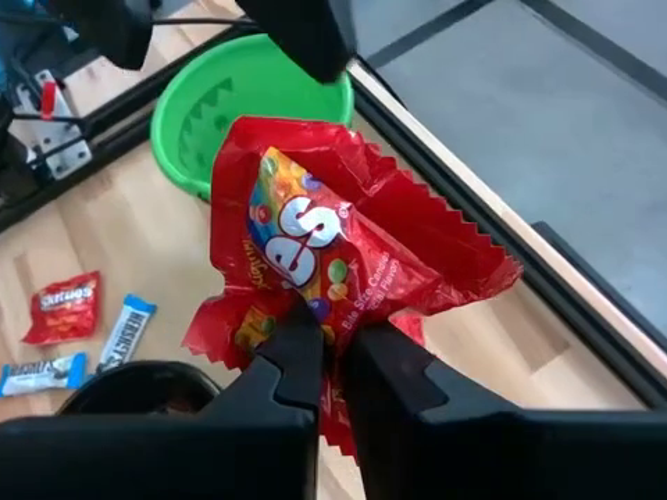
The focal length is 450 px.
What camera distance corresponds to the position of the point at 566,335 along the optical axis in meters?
0.39

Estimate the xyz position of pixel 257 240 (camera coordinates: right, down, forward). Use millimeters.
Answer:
(-17, -2, 99)

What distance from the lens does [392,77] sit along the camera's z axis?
1.64 metres

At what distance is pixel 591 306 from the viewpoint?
0.38 meters

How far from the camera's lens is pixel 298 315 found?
94 mm

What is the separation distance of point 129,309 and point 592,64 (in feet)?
5.47

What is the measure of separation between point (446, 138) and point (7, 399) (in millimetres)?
1368

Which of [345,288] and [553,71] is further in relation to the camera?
[553,71]

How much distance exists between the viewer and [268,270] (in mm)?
105

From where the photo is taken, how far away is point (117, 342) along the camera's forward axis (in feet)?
1.38

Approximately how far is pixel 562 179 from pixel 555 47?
53.8cm

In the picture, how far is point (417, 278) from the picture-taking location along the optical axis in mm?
95

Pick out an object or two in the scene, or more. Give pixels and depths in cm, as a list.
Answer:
- red candy packet (335, 264): 9.2 cm

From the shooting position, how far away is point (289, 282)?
0.10 metres

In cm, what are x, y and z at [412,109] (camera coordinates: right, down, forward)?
(26.5, -48.1, 156.3)

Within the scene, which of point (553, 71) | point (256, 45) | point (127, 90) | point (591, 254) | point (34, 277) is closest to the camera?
point (256, 45)

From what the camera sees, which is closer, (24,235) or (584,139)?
(24,235)

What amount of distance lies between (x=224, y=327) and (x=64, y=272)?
0.45 m
